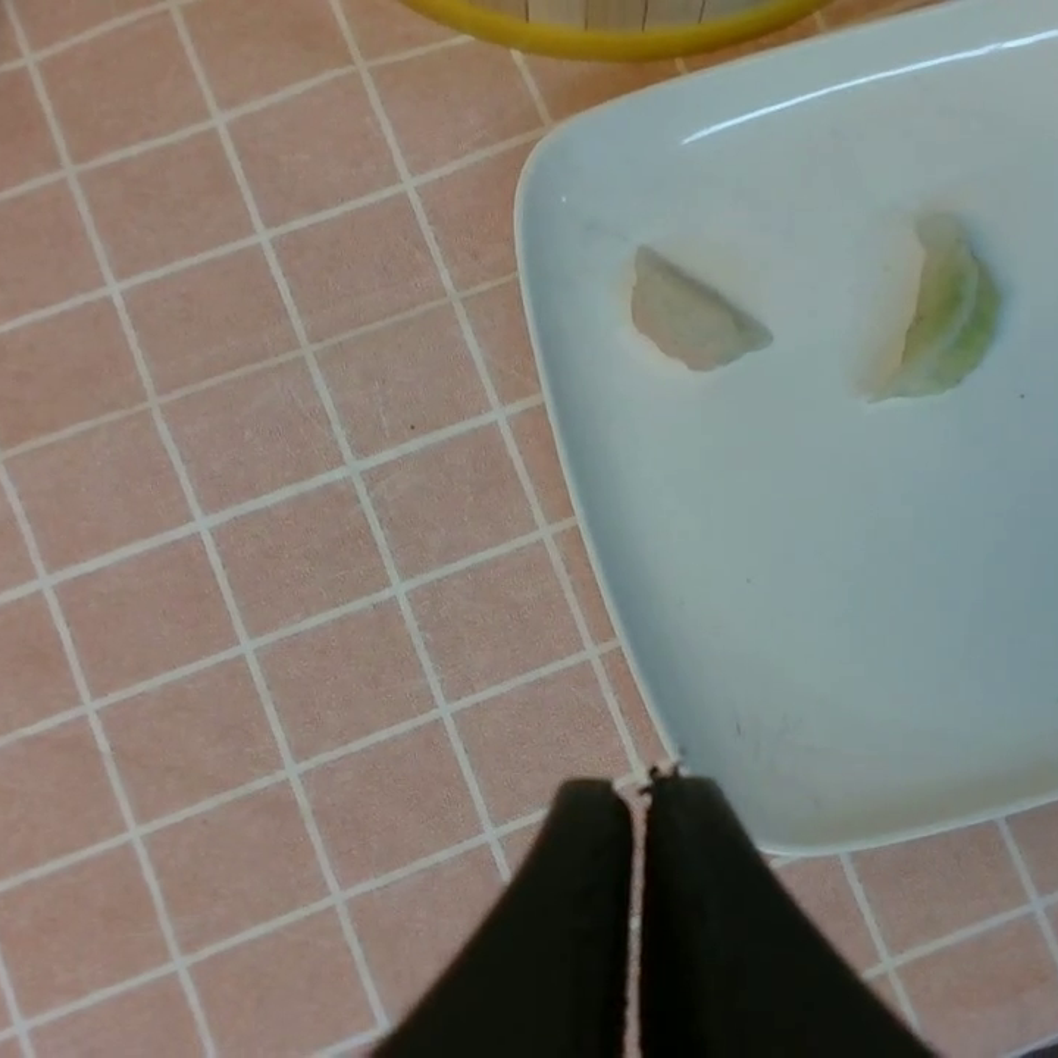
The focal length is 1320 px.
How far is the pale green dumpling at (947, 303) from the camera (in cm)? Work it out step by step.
Physical size ≈ 4.9 cm
Edges: (918, 396), (968, 241)
Apparent size = √((968 - 918)² + (396 - 241)²) = 163 px
Depth = focal length · physical size / apparent size = 1320 · 4.9 / 163 = 39.7 cm
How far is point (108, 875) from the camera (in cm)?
38.2
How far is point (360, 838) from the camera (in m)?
0.387
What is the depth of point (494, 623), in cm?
39.7
